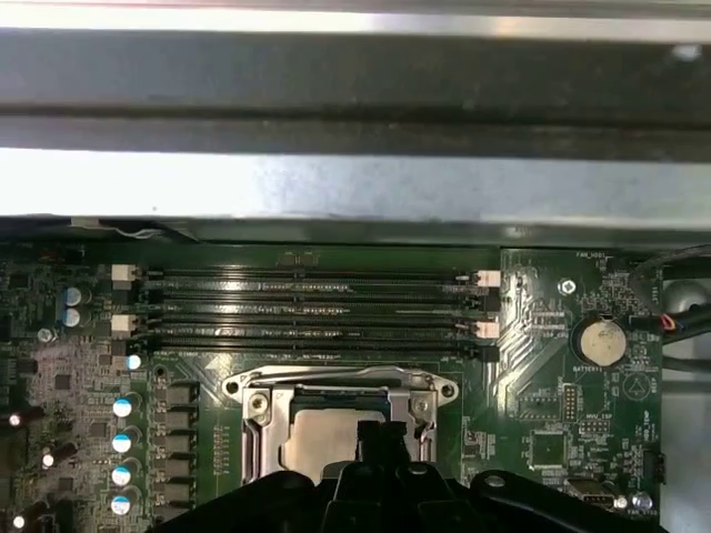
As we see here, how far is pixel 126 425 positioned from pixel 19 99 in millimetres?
182

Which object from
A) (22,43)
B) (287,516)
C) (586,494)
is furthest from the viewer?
(586,494)

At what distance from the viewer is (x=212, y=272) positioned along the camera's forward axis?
0.191m

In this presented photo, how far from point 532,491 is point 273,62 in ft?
0.346

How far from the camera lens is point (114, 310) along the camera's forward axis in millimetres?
188

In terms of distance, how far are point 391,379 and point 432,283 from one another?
45 mm

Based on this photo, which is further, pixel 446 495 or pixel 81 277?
pixel 81 277

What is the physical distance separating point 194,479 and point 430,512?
136 mm

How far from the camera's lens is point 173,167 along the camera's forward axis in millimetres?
44

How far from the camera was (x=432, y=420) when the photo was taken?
0.187 meters

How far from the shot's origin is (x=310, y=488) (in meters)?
0.109

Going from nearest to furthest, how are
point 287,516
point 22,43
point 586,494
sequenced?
point 22,43 < point 287,516 < point 586,494

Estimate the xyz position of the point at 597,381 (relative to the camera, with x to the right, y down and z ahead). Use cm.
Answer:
(10.8, 4.9, 19.4)

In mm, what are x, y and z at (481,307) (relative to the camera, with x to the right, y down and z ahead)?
(52, 14, 179)

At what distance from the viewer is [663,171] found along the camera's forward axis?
0.147 feet

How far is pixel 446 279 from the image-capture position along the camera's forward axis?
191mm

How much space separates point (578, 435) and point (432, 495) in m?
0.124

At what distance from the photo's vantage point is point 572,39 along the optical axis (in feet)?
0.141

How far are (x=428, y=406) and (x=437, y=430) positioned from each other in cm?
1.3

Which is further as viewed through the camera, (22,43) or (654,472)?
(654,472)

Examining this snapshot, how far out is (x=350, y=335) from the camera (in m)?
0.191

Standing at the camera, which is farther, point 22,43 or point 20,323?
point 20,323

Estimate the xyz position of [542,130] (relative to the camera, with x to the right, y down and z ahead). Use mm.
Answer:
(19, -14, 45)
